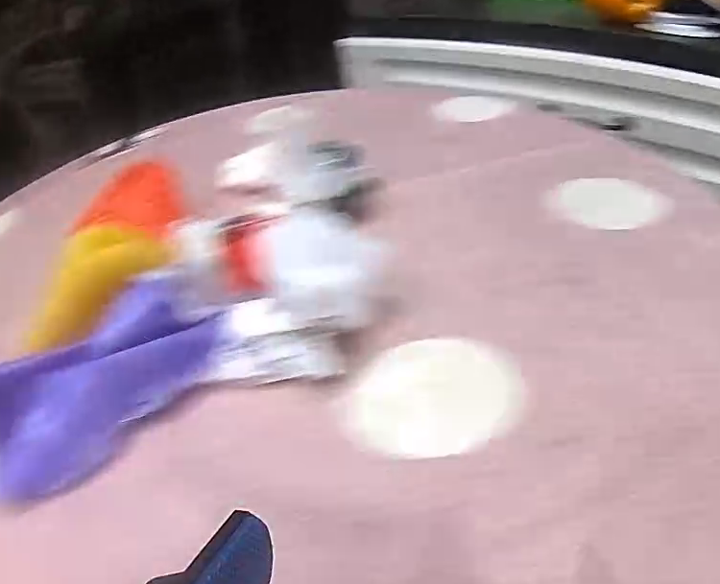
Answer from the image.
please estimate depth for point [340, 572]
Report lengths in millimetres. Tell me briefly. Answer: Around 177 mm.
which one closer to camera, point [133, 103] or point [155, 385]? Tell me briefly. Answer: Point [155, 385] is closest.
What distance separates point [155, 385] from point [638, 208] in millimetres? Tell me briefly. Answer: ~282 mm
